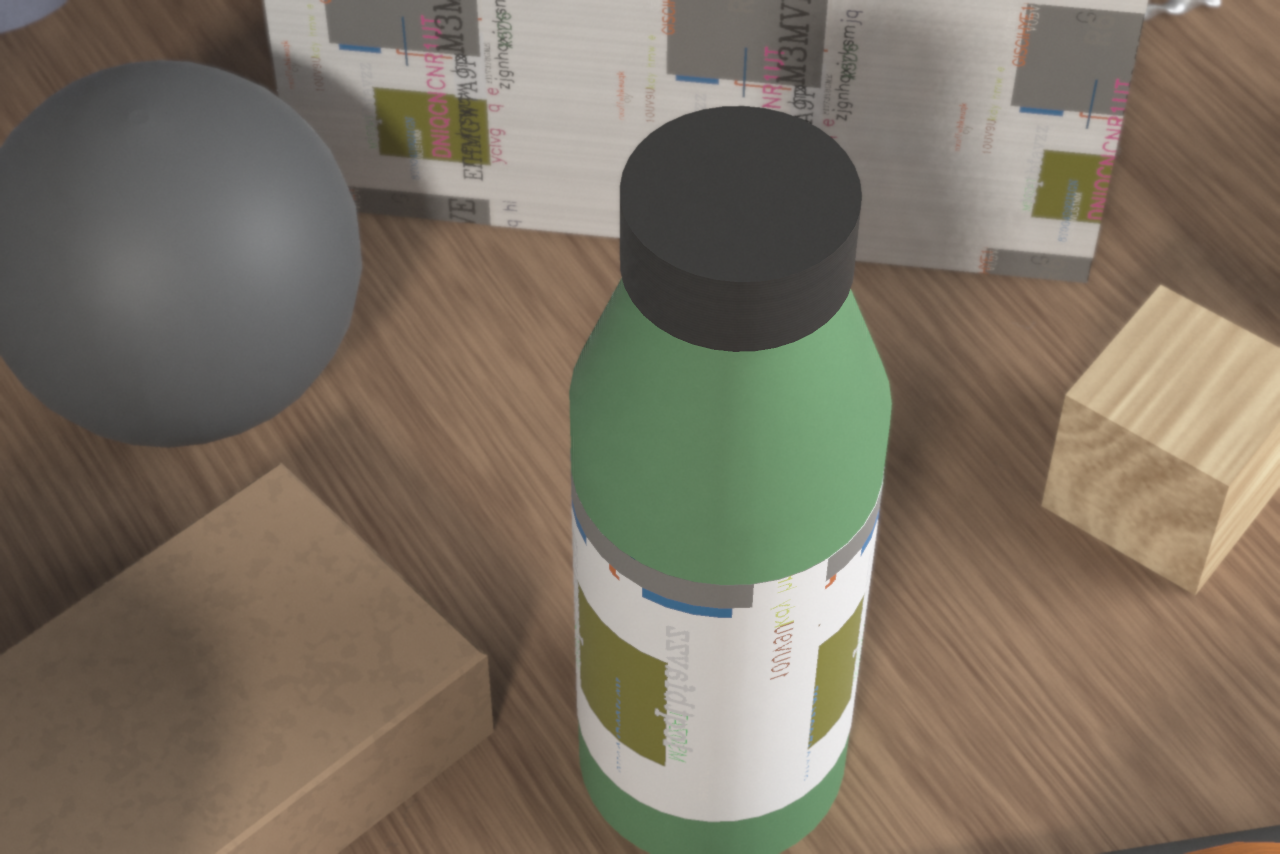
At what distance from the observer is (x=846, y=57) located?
1.449 feet

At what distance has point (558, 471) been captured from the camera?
17.78 inches

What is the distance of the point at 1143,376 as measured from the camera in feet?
1.396

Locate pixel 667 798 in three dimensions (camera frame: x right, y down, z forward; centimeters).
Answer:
(0.4, 5.7, 38.8)

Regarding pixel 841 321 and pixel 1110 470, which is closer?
pixel 841 321

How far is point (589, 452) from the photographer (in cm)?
33.7

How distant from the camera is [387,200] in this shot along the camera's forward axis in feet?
1.593

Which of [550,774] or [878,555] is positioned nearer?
[550,774]

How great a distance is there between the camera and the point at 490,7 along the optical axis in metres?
0.443

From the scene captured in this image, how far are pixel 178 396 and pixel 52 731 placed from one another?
0.061m

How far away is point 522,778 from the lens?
0.413 meters

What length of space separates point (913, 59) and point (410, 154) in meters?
0.098

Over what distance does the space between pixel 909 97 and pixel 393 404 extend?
0.108 m

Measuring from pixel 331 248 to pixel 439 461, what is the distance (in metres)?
0.049

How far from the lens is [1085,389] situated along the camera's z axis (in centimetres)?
42.4

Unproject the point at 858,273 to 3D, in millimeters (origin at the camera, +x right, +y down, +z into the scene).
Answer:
(42, -29, 481)
